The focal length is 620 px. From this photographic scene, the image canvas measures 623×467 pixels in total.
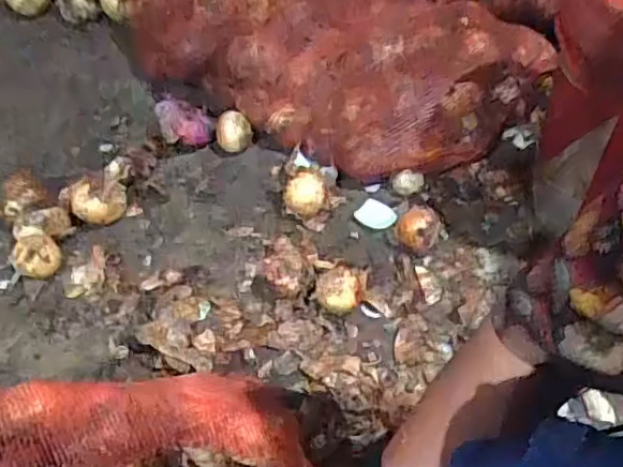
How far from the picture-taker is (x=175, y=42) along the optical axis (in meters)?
1.091

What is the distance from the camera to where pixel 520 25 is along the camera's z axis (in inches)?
40.76

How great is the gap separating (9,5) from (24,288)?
0.798 metres

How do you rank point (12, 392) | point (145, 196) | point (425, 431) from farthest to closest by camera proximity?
point (145, 196), point (12, 392), point (425, 431)

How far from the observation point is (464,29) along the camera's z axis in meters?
0.999

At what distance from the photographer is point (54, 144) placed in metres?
1.081

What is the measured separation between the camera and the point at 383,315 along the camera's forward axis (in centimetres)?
84.8

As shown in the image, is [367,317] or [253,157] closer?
[367,317]

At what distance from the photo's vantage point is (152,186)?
1.020 meters

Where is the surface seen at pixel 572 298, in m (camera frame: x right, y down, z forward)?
(0.140, 0.035, 0.328)

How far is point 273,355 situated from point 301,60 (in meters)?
0.459

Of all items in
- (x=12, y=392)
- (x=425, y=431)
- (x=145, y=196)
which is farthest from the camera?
(x=145, y=196)

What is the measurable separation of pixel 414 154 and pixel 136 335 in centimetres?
48.1

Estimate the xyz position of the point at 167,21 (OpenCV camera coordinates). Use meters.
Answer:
(-0.232, -0.341, 1.061)

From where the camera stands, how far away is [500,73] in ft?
3.257

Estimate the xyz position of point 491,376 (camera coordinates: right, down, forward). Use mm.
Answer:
(120, 95, 403)

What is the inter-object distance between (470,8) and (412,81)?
7.75 inches

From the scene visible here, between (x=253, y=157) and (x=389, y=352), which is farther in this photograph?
(x=253, y=157)

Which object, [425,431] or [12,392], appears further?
[12,392]

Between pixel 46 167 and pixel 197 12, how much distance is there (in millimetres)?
376

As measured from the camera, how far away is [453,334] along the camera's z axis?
81.3 centimetres

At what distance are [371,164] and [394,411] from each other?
1.293ft

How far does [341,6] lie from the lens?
108.3 cm
